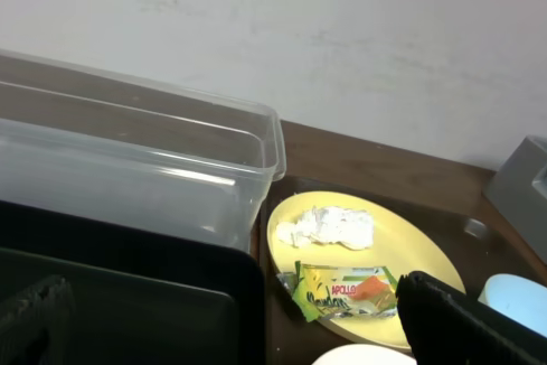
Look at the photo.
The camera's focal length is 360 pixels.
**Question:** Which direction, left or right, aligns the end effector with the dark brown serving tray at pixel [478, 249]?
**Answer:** right

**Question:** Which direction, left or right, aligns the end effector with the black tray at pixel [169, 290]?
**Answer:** left

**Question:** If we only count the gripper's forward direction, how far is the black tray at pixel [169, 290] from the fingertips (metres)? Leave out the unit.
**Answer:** 0.140

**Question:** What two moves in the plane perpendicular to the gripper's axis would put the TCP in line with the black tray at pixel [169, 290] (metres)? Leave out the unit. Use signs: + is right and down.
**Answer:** -0.049, 0.141

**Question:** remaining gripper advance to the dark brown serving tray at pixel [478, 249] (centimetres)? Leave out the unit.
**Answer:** 26.2

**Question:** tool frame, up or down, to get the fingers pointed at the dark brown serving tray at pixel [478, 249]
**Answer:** down

